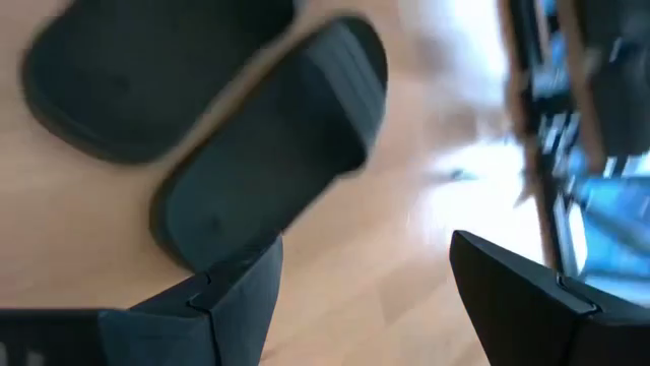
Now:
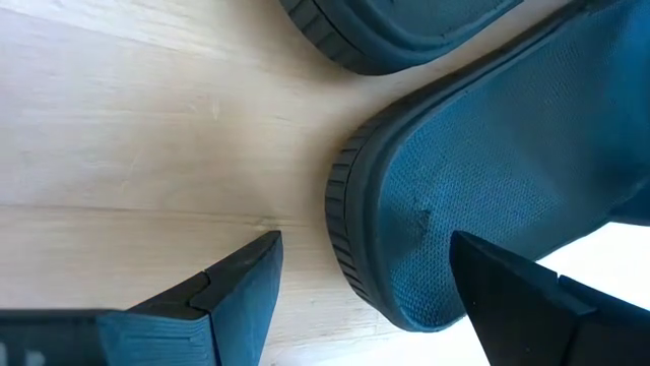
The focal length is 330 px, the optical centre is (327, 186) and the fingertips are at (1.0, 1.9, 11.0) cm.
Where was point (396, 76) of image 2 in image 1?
[165, 159]
